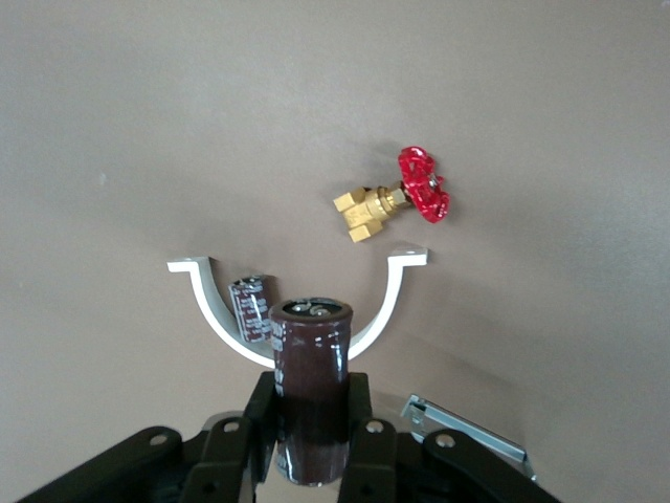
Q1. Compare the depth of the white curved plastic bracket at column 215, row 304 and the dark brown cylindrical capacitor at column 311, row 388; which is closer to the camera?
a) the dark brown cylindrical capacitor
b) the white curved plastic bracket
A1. a)

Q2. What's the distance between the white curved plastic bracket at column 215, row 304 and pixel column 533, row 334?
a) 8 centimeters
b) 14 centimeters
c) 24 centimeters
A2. c)

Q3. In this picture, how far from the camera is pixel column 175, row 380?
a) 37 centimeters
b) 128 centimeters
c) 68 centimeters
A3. a)

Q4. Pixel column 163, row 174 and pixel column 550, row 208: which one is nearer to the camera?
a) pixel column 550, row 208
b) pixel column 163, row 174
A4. a)

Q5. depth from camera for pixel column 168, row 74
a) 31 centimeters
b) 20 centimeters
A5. a)

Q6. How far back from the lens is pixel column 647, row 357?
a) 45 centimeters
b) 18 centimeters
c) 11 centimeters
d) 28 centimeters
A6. d)

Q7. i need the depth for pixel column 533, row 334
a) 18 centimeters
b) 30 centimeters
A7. b)

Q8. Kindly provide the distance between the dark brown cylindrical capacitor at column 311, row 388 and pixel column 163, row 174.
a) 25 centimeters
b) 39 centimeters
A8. a)

